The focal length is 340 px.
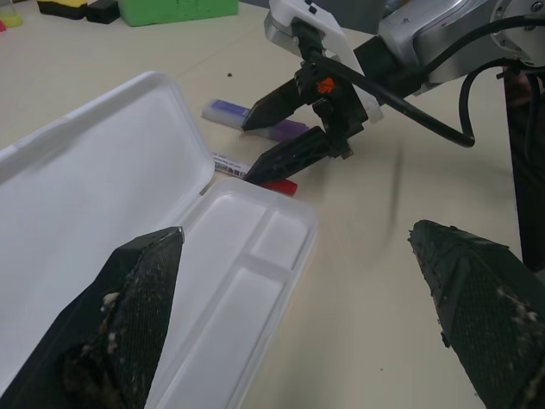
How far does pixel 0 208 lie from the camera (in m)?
0.151

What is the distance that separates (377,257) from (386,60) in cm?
13.9

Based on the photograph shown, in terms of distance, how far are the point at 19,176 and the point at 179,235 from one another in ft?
0.366

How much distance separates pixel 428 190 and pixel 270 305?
0.185 metres

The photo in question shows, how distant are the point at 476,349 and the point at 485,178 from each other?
0.306 meters

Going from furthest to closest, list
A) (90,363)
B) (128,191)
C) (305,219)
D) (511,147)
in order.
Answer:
(511,147), (305,219), (128,191), (90,363)

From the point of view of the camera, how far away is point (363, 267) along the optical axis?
23.9 cm

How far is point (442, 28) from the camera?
22.3 cm

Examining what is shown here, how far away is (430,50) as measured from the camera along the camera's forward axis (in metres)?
0.232

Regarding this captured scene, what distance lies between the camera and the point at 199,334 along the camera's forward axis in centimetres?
19.2

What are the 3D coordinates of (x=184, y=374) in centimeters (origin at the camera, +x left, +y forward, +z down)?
(4.5, 17.6, 8.9)

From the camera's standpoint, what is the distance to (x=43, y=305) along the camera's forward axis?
0.163 meters

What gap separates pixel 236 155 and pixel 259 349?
0.180 metres

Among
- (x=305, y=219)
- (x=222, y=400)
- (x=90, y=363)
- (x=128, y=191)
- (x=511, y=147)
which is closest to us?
(x=90, y=363)

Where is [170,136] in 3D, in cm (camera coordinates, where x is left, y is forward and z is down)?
(7.0, 23.6, -4.7)

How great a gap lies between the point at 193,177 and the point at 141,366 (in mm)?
193

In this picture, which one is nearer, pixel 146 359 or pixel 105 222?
pixel 146 359

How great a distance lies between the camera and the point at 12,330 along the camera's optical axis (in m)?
0.153

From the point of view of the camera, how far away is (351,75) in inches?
7.79

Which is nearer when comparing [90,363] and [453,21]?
[90,363]

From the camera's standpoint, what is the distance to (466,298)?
74mm

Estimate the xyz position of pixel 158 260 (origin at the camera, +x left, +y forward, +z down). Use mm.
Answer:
(27, 80, 13)

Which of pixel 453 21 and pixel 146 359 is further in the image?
pixel 453 21
